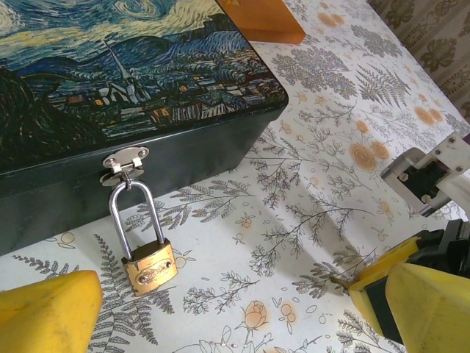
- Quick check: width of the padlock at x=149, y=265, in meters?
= 0.024
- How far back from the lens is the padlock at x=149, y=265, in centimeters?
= 17.0
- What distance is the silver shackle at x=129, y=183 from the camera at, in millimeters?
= 152
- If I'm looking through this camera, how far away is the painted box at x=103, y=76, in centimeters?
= 14.7
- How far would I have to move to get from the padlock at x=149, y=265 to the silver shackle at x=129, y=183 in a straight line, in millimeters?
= 53
